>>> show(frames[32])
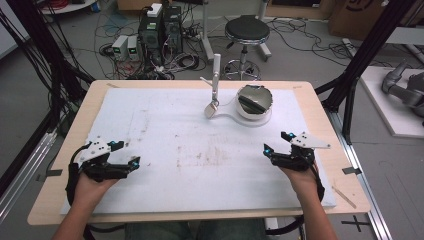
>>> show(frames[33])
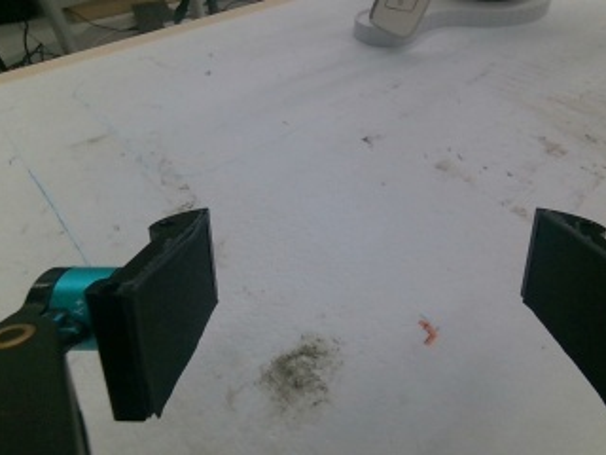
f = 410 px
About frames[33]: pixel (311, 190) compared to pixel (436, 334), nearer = Pixel (436, 334)
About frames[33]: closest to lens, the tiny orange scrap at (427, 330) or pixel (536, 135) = The tiny orange scrap at (427, 330)
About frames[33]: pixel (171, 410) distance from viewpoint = 15.1 cm
